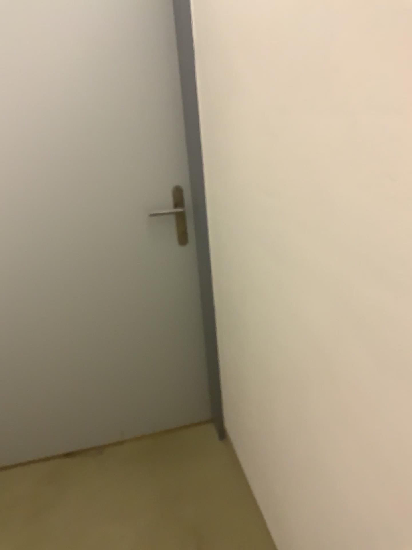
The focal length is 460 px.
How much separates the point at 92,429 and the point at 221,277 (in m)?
0.95

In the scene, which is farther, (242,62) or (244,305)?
(244,305)

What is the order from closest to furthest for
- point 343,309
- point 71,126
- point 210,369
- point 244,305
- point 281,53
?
point 343,309
point 281,53
point 244,305
point 71,126
point 210,369

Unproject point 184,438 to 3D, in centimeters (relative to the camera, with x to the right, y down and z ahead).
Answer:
(-9, 74, 203)

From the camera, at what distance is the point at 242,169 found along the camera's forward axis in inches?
46.9

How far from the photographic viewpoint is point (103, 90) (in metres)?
1.53

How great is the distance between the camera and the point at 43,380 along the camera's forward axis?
1855 millimetres

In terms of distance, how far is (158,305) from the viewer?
1.87m

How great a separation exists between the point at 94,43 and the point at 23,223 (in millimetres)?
649

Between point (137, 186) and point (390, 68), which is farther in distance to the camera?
point (137, 186)

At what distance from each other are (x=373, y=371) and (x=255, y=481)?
106cm

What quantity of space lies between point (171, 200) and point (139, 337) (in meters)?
0.58

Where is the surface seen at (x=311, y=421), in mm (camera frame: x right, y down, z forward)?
(229, 328, 1000)

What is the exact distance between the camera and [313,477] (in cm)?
103

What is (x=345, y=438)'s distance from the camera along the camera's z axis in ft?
2.76

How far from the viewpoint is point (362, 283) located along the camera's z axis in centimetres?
70

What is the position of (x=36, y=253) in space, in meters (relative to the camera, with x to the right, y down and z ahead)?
(-0.61, -0.06, 1.68)

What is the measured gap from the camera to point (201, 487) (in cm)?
177

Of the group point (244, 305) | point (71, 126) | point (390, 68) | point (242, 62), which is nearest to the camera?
point (390, 68)

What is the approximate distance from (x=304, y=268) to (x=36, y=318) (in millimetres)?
1216

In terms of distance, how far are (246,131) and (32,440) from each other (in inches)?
61.6

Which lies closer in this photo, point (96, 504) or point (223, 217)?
point (223, 217)

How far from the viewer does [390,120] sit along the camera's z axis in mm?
569
